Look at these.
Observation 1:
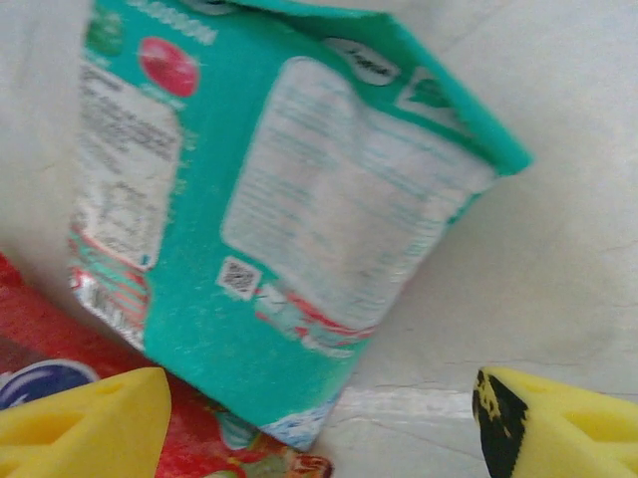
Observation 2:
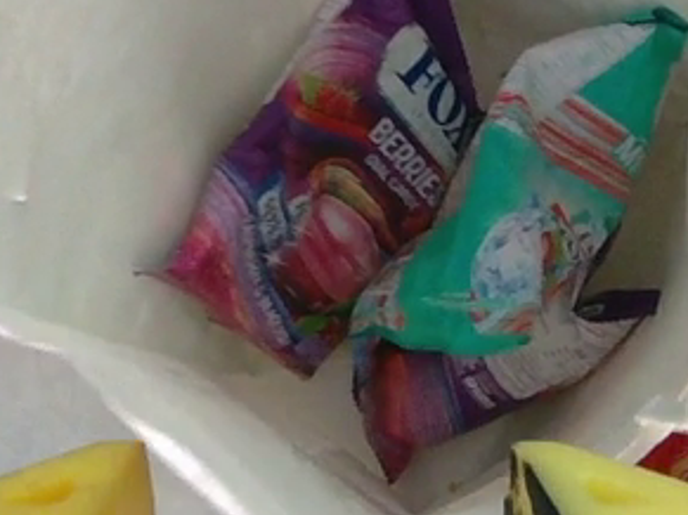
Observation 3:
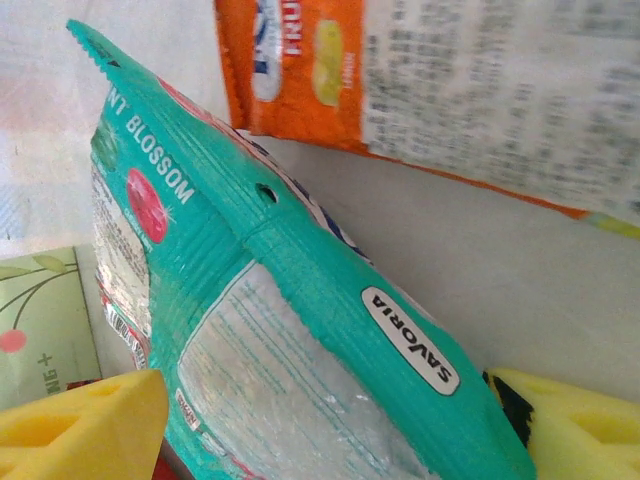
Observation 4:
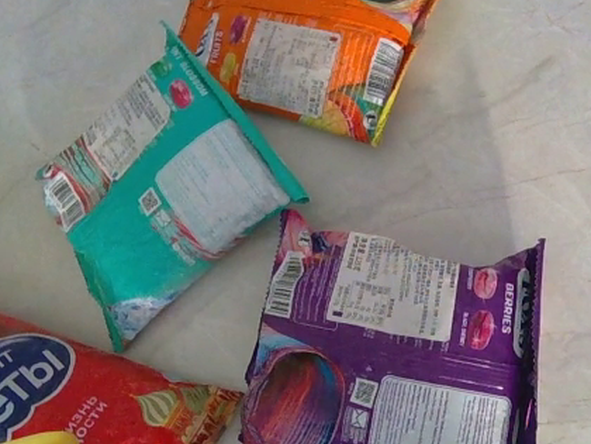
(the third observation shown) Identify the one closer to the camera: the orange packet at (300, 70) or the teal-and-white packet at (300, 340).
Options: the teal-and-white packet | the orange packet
the teal-and-white packet
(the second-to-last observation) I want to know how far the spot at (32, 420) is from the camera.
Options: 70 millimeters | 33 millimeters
70 millimeters
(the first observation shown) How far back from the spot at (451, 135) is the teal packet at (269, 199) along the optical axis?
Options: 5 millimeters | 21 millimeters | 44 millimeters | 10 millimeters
21 millimeters
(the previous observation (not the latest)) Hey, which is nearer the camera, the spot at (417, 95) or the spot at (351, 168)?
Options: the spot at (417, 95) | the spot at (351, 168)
the spot at (417, 95)
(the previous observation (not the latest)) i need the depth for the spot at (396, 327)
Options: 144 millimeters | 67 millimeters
67 millimeters
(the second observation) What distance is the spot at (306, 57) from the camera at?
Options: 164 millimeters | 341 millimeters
341 millimeters
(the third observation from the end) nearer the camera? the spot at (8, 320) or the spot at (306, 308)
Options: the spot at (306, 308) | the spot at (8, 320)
the spot at (8, 320)
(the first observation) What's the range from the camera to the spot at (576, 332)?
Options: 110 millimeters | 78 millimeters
110 millimeters
